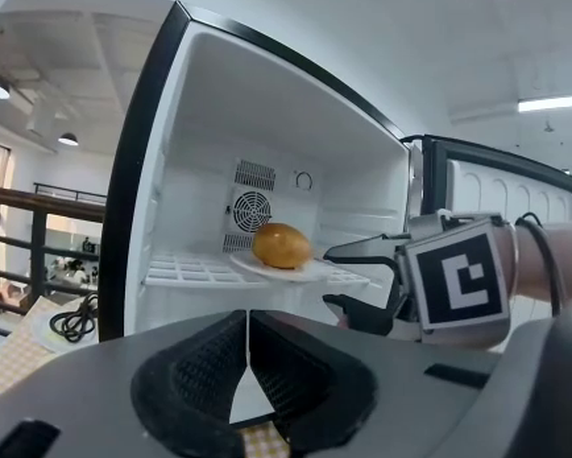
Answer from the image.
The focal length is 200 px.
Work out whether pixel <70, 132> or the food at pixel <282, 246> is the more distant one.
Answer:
pixel <70, 132>
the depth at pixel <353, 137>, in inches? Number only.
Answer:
12.2
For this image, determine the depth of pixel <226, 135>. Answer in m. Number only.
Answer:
0.330
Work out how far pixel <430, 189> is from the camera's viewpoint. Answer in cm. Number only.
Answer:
30.1
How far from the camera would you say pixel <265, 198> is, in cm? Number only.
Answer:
40.7
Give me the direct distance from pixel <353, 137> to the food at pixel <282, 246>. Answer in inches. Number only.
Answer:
8.3
